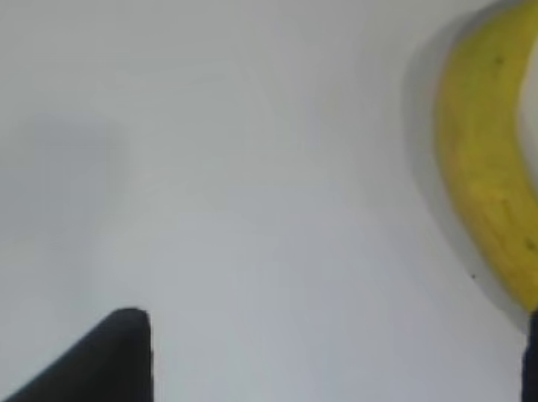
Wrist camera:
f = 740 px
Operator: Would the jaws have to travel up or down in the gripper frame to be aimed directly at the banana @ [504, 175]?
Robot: down
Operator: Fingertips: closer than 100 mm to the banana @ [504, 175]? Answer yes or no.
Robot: no
